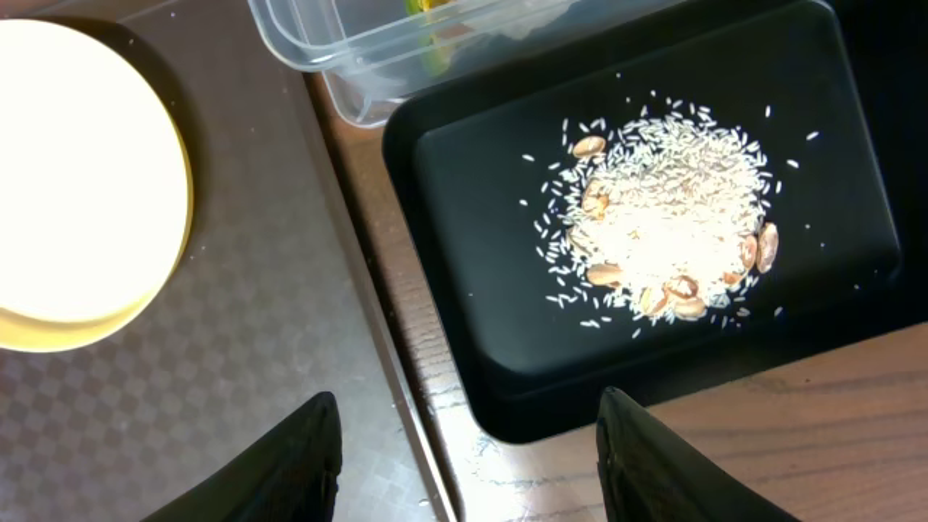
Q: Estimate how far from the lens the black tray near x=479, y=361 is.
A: 28.2 cm.
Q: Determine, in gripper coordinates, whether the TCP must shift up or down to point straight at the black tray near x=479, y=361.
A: Down.
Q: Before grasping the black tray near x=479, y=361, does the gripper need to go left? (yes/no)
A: no
